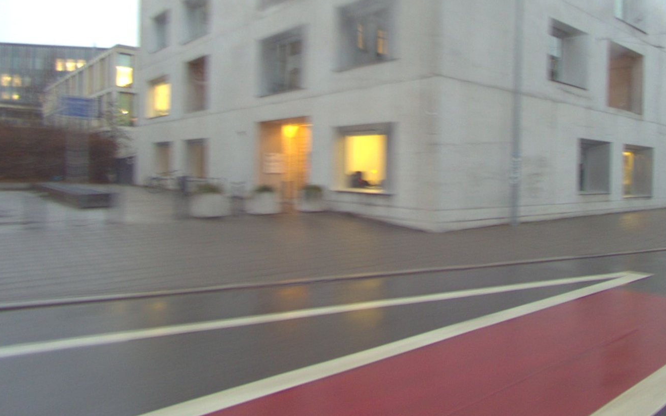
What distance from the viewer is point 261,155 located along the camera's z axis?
19652mm

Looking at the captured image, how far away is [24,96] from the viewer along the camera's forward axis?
25882 mm

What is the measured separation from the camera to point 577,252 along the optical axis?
1050 centimetres

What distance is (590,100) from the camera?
56.3ft

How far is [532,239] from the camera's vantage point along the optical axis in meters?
11.8

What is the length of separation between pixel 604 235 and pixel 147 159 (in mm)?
24612

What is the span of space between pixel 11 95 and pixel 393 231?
2248 cm

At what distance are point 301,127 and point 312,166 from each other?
451cm

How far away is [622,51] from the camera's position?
2021 centimetres

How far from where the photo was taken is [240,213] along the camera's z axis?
1379 cm

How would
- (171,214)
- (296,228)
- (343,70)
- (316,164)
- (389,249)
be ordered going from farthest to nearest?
1. (316,164)
2. (343,70)
3. (171,214)
4. (296,228)
5. (389,249)

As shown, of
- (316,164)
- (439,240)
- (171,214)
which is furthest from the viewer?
(316,164)

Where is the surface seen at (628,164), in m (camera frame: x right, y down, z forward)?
(13.85, -1.94, 22.71)

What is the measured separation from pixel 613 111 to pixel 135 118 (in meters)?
25.9

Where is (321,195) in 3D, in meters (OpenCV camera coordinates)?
(-0.33, -0.38, 15.10)

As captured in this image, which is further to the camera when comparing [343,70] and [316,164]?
[316,164]

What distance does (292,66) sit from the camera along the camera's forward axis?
20562mm

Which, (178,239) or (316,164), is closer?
(178,239)

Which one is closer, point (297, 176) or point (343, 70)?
point (343, 70)

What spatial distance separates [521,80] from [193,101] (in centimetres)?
1677

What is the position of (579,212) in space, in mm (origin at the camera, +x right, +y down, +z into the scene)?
(8559, 150, 16992)

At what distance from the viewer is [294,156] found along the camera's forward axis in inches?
809

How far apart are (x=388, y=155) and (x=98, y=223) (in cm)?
747
